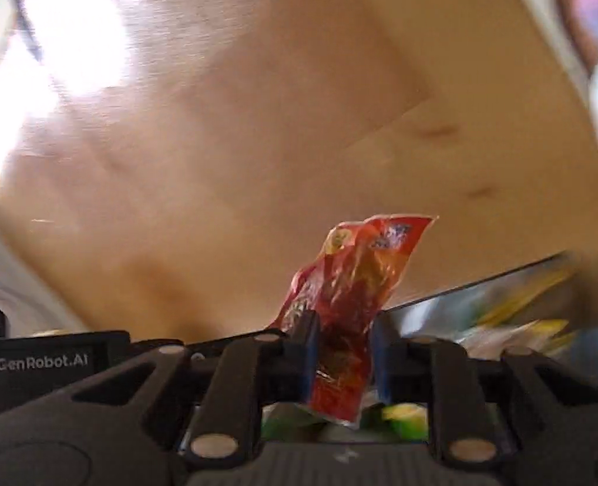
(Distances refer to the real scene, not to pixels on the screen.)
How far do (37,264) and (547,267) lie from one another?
2.324 ft

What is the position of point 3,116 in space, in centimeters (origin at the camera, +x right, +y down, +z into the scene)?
(-41.5, -16.4, 48.6)

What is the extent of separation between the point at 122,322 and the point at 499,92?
57.9 centimetres

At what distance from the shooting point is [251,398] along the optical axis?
0.072 meters

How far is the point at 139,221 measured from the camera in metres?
0.474

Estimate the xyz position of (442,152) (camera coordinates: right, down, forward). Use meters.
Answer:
(0.103, -0.066, 0.301)

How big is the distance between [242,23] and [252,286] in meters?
0.261

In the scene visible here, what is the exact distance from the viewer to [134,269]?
1.733ft

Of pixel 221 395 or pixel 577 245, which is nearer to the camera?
pixel 221 395

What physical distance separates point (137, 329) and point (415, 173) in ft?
1.540

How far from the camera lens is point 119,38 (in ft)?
1.145

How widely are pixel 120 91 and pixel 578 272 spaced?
1.432ft

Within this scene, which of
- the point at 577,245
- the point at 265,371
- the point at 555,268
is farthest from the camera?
the point at 577,245

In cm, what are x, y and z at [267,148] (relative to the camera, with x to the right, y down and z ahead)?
(-2.7, -7.7, 35.6)

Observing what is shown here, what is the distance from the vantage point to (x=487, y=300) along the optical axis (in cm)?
25.0

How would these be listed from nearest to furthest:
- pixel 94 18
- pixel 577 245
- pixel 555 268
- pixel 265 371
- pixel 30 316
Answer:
pixel 265 371 → pixel 555 268 → pixel 577 245 → pixel 94 18 → pixel 30 316

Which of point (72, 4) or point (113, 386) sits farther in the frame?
point (72, 4)

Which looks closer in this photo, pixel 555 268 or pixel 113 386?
pixel 113 386

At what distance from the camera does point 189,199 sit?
425mm

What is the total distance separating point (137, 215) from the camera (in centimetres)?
47.1

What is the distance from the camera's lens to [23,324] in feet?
2.317

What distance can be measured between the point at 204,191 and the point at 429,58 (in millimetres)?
241

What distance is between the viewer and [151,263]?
0.507 m
